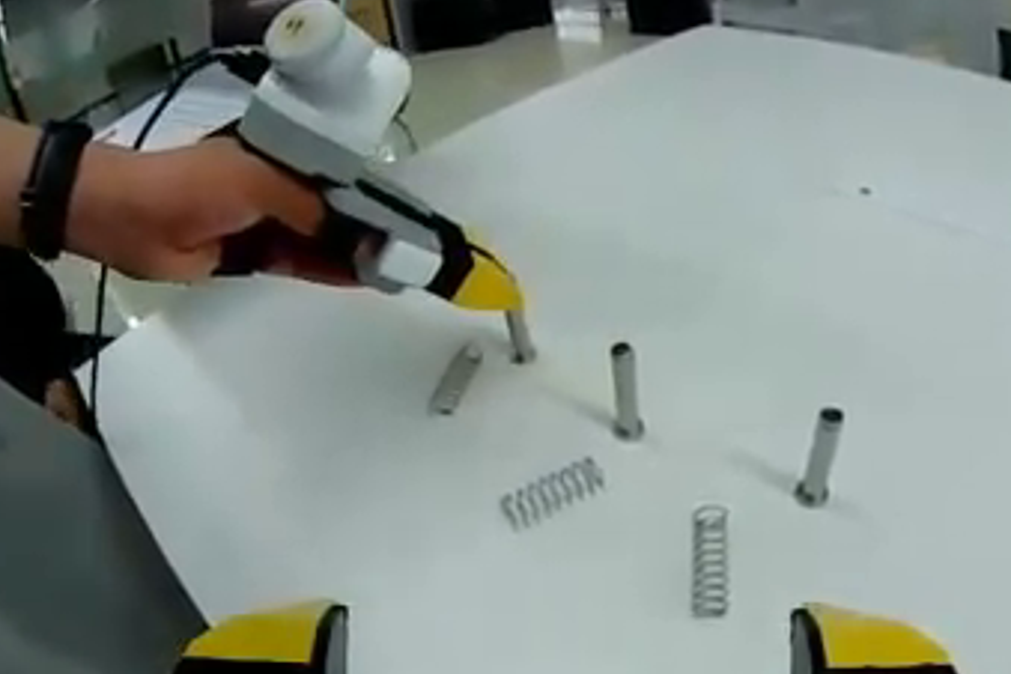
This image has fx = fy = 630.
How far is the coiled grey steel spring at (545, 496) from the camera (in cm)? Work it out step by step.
Physical size ≈ 5.4 cm
Endpoints: (506, 518), (597, 468)
Size in pixels = √((597 - 506)² + (518 - 468)²) = 104 px
Distance from the camera = focal length · physical size / size in pixels = 630 · 5.4 / 104 = 32.7 cm
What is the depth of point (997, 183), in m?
0.517
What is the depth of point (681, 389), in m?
0.360
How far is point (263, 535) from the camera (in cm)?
31.3
